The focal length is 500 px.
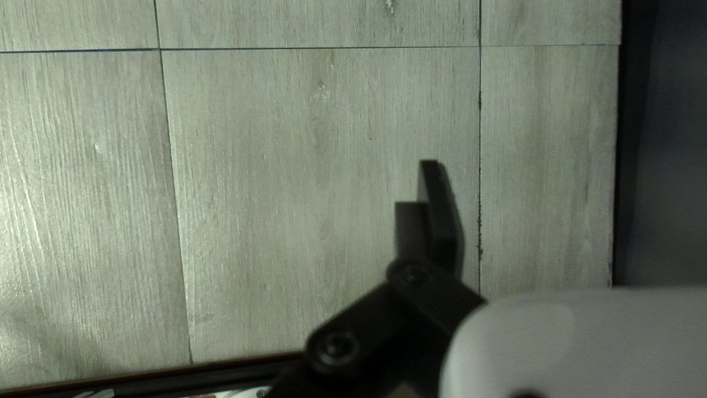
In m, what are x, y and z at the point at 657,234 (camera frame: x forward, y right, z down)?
(0.573, 0.358, 0.042)

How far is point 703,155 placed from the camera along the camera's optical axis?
508 millimetres

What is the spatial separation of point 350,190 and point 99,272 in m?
0.25

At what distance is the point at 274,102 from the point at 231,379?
0.931 feet

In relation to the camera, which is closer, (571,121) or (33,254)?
(33,254)

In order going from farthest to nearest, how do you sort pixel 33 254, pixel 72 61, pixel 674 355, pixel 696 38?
pixel 696 38
pixel 33 254
pixel 72 61
pixel 674 355

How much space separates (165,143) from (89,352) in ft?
0.70

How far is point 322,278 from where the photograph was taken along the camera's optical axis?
0.52m

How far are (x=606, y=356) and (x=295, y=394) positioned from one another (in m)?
0.05

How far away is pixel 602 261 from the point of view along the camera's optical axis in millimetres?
568

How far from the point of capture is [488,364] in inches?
2.89

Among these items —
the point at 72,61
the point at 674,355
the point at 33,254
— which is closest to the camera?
the point at 674,355

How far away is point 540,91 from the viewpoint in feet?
1.69

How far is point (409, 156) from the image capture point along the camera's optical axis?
1.674 ft

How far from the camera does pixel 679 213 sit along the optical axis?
541 mm

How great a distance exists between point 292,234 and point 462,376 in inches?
17.39

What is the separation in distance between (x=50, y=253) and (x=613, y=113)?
585mm

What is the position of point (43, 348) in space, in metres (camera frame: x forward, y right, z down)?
(0.496, -0.291, 0.140)

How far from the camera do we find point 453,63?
0.50 meters

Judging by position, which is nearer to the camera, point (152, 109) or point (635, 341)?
point (635, 341)

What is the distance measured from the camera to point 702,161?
0.51 m

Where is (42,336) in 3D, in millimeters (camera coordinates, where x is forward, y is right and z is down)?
(494, -291, 128)

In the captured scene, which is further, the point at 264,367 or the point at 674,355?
the point at 264,367
